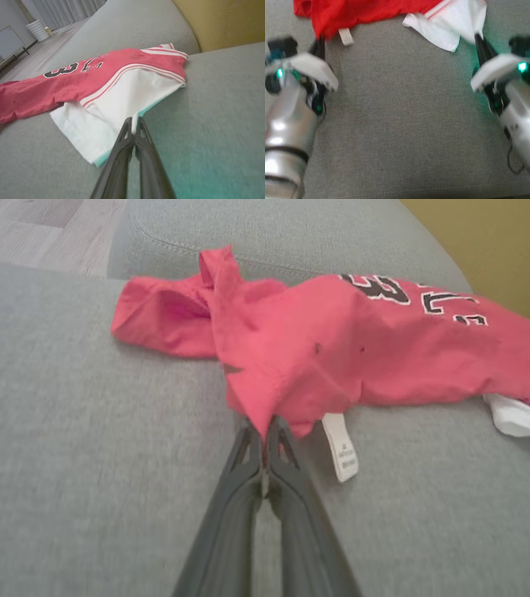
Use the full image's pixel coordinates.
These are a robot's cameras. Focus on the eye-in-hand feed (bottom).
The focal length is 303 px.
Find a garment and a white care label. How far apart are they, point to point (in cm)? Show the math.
Garment: pixel (337, 342), depth: about 14.6 cm
White care label: pixel (340, 448), depth: about 13.9 cm
Difference across the image: about 5.0 cm
Depth difference = 14.6 - 13.9 = 0.7 cm
Straight-line distance = sqrt(difference across the image^2 + depth difference^2) = sqrt(5.0^2 + 0.7^2) = 5.0 cm
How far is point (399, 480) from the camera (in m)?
0.154
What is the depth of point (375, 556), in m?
0.127
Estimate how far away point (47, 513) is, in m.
0.110
